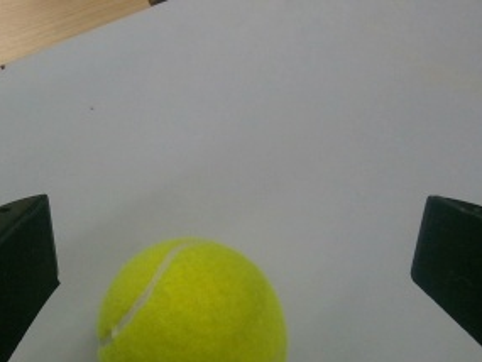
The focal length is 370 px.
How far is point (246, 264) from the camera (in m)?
0.125
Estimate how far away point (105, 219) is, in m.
0.180
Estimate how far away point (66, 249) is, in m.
0.170
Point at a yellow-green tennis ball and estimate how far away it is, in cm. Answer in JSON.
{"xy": [193, 330], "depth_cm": 10.3}
